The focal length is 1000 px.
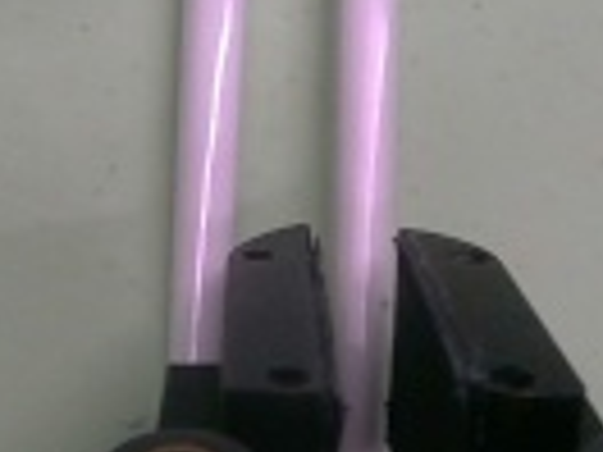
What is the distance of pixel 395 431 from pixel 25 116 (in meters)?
0.050

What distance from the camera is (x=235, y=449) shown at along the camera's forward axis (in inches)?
2.76

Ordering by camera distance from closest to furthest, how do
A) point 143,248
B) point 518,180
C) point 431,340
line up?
point 431,340 < point 143,248 < point 518,180

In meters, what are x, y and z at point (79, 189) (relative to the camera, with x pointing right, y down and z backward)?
(-0.024, -0.004, -0.105)

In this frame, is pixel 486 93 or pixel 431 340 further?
pixel 486 93

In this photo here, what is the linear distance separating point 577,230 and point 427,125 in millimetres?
24

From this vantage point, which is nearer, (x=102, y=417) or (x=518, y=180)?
(x=102, y=417)

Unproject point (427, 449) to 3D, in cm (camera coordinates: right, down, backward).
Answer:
(1.1, 1.9, -8.4)

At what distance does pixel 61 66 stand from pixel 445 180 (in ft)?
0.155

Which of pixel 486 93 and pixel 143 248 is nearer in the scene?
pixel 143 248

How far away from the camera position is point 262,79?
4.55 inches

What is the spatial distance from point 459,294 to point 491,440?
1.8 cm

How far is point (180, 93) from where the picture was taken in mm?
111

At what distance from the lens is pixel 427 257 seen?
0.095 meters

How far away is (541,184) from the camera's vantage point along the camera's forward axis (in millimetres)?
128

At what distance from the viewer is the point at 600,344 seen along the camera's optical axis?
126 mm

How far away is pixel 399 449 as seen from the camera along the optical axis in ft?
0.304

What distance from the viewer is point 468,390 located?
0.075 metres

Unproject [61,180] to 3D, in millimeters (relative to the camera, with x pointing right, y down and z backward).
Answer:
(-25, -5, -104)

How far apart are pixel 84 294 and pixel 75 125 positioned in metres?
0.018

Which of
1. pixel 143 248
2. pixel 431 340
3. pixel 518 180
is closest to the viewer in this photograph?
pixel 431 340

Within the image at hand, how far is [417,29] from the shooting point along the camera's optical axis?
125 millimetres
